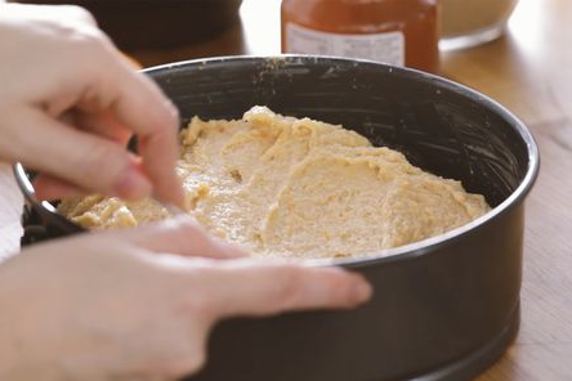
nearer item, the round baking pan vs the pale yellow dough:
The round baking pan
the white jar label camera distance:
107.1 cm
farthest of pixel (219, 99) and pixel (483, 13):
Pixel (483, 13)
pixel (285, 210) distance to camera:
89.6 cm
